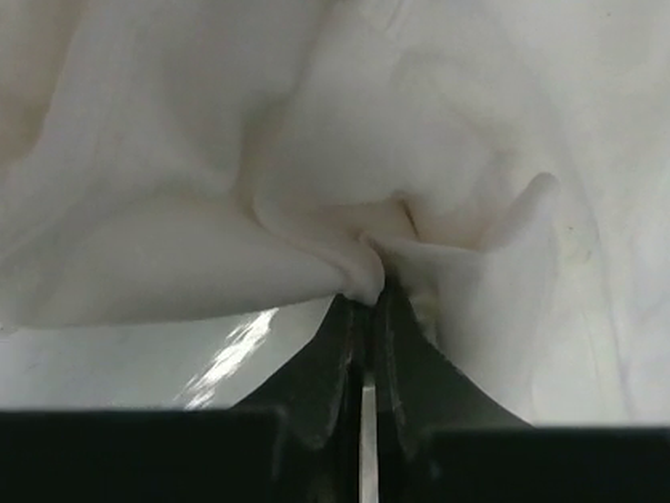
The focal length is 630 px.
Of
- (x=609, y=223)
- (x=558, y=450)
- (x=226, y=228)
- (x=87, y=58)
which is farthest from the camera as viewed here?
(x=609, y=223)

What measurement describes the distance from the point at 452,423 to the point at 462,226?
0.311 ft

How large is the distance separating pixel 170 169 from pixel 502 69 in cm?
8.6

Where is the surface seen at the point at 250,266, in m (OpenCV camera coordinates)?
(-0.019, 0.003, 0.142)

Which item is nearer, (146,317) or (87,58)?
(87,58)

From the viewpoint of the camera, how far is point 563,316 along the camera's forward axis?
0.20 metres

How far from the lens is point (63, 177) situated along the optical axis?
117 mm

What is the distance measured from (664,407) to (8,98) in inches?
10.52

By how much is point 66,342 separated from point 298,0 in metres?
0.09

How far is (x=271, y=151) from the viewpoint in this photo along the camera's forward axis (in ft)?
0.45

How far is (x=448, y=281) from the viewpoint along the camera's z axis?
6.21 inches

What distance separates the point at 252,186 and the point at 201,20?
3.6cm

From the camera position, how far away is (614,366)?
9.08 inches

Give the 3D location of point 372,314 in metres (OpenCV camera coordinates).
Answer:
(0.007, 0.012, 0.123)

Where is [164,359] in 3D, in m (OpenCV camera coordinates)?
(-0.039, 0.024, 0.146)

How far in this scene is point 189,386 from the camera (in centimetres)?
15.3

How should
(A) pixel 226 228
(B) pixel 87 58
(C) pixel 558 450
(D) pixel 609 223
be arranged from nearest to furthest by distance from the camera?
(C) pixel 558 450 → (B) pixel 87 58 → (A) pixel 226 228 → (D) pixel 609 223

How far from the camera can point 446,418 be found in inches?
2.99

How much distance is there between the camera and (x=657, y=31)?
178 millimetres

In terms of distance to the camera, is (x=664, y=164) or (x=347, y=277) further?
(x=664, y=164)

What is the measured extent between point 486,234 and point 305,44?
7.1 cm

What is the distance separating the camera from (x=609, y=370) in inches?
9.05

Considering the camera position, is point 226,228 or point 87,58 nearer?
point 87,58
